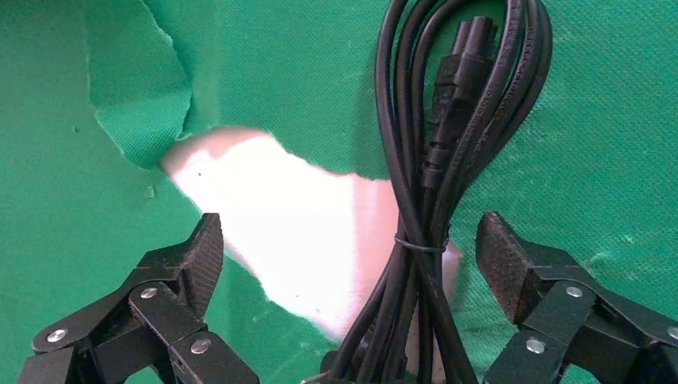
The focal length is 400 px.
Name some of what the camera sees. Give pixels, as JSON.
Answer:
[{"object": "glossy coiled power cord", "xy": [449, 145]}]

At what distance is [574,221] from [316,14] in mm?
142

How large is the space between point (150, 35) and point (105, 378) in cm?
17.1

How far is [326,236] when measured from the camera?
19.8cm

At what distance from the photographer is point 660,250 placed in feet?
0.515

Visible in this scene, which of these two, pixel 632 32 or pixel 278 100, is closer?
pixel 632 32

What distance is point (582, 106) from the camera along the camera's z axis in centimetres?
15.5

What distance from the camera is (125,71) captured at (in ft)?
0.692

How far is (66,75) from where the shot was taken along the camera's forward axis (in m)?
0.230

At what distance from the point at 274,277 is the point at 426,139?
11.0cm

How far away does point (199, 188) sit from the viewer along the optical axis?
216mm

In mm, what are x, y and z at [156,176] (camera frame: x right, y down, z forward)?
(-105, -9, 224)

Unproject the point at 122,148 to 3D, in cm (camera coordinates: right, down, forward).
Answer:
(-11.6, -2.3, 20.8)

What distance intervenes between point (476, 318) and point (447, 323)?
40mm

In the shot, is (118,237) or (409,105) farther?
(118,237)

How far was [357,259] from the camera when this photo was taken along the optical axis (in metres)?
0.196

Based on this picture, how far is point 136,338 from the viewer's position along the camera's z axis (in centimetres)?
10.0
